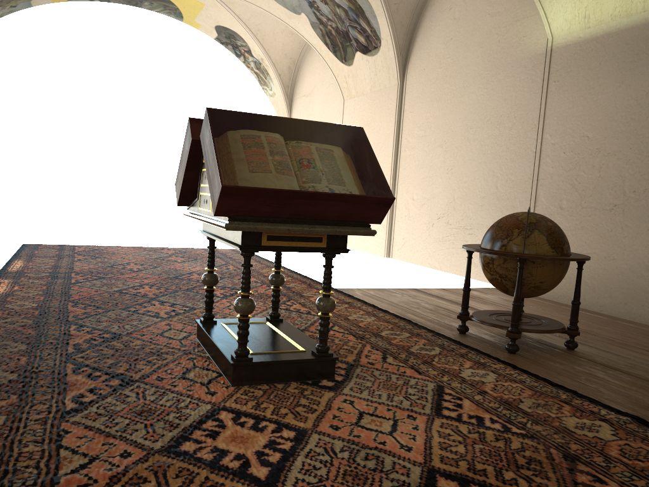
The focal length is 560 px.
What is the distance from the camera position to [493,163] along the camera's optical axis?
412 inches

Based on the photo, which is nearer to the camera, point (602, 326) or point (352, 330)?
point (352, 330)

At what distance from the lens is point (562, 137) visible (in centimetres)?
885

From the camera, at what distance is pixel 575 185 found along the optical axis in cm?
860

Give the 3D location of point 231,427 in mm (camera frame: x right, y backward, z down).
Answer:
(-543, -3285, 1011)

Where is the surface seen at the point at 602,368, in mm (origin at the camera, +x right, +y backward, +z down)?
(2576, -5210, 1050)

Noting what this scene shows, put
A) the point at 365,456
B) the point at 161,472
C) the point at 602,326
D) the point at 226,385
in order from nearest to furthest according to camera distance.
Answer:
the point at 161,472 → the point at 365,456 → the point at 226,385 → the point at 602,326

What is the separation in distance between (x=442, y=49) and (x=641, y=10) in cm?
483

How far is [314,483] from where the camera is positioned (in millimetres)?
2717

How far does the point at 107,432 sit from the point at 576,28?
344 inches

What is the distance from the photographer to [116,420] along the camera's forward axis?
328 centimetres

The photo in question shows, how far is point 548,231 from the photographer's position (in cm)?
557

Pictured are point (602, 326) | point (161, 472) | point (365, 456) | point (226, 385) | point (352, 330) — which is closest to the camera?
point (161, 472)

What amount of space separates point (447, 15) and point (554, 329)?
8522 mm

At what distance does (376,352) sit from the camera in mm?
5135

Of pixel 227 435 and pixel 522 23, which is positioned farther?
pixel 522 23

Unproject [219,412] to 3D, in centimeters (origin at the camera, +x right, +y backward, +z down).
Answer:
(-65, -349, 98)

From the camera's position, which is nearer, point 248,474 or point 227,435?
point 248,474

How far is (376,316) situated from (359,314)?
20 cm

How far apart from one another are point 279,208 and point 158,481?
184 cm

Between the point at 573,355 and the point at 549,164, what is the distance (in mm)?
4428

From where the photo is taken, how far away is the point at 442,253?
11876 millimetres

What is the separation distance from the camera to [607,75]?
8.12 meters
